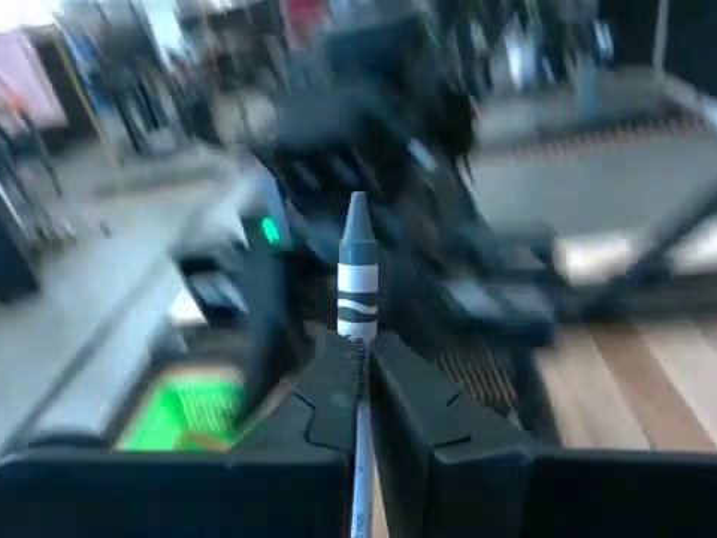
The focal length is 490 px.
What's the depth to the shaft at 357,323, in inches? 3.9
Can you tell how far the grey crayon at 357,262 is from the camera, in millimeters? 98
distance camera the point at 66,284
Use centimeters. 308.2
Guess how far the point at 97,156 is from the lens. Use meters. 5.447
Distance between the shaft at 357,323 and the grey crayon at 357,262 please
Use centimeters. 1.2
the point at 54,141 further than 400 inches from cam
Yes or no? no
